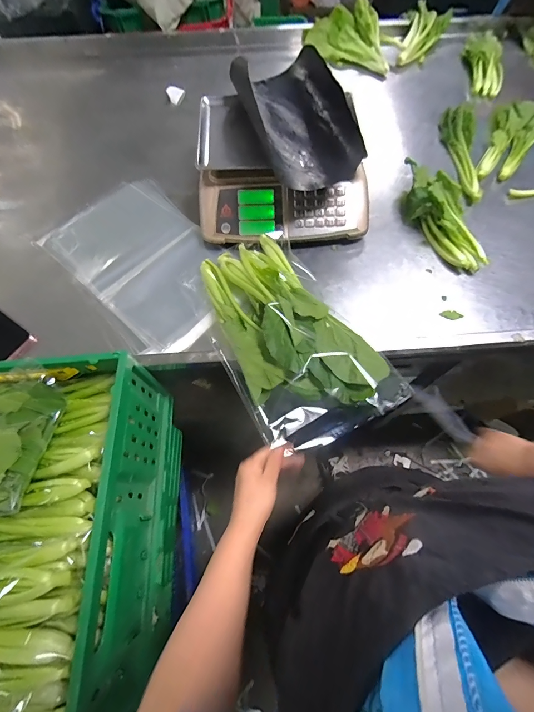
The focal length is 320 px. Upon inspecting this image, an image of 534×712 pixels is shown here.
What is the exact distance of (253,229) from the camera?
0.654 meters

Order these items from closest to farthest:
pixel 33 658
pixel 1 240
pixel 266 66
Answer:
pixel 33 658
pixel 1 240
pixel 266 66

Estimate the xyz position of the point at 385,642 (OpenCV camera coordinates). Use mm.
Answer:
(56, 137, 154)

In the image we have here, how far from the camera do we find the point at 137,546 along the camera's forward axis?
468 millimetres

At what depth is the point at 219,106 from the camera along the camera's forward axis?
0.708 m

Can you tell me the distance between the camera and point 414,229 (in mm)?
692

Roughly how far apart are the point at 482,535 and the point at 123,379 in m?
0.441

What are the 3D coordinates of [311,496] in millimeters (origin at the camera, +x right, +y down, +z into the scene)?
(160, 507, 1164)

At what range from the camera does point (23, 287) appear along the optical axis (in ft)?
2.281

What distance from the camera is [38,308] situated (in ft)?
2.122

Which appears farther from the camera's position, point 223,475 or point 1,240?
point 223,475

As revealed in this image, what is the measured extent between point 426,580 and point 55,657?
39.9 centimetres

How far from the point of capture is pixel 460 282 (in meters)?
0.634

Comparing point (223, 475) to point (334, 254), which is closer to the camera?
point (334, 254)

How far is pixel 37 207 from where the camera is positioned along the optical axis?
0.762 m

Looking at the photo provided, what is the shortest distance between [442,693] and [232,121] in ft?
2.896

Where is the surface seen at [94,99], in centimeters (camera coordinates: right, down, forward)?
(-51.9, -77.1, 96.9)

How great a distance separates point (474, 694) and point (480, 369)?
84.7 cm

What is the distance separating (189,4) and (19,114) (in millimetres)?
1116

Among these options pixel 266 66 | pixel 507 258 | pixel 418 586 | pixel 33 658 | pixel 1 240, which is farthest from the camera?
pixel 266 66

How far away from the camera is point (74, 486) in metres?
0.410

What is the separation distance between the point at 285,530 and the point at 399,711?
107.1 centimetres

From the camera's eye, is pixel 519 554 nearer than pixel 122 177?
Yes
